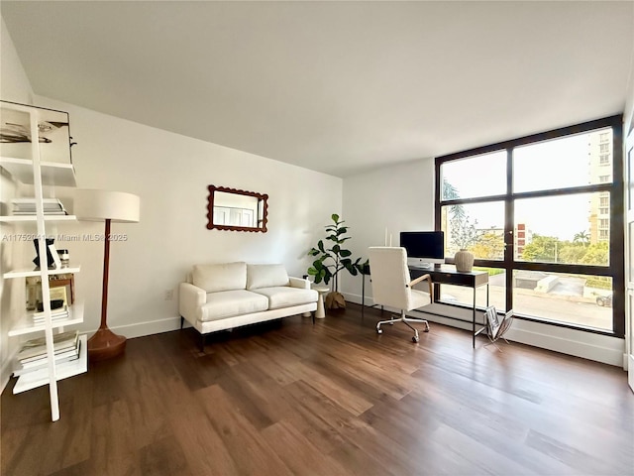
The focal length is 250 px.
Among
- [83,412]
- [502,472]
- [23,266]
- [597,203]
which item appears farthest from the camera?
[597,203]

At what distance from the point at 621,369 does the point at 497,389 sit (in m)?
1.44

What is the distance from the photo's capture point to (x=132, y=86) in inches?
85.2

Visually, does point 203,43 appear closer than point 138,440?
No

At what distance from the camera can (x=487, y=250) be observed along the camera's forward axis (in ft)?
10.9

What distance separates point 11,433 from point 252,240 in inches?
108

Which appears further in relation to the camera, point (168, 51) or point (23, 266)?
point (23, 266)

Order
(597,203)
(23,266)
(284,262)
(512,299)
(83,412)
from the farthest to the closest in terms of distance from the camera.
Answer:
(284,262) > (512,299) > (597,203) > (23,266) > (83,412)

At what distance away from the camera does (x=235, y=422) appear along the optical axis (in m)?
1.52

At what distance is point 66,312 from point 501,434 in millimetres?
2895

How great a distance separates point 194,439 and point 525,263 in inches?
143

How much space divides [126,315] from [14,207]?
161 centimetres

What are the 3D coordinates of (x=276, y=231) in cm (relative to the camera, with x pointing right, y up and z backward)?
(-65, 10, -411)

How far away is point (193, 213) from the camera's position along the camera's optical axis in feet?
10.7

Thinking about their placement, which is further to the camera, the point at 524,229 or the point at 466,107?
the point at 524,229

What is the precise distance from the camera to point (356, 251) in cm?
485

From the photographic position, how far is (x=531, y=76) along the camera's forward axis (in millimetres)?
1917

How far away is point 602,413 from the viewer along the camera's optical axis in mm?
1672

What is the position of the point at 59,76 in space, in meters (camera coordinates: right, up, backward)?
(-2.10, 1.32, -2.06)

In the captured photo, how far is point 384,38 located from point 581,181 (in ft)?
8.85

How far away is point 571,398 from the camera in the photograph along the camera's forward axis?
184 centimetres

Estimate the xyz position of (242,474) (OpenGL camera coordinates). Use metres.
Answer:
(-0.35, -1.11, -1.18)

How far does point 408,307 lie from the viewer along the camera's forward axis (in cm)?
287
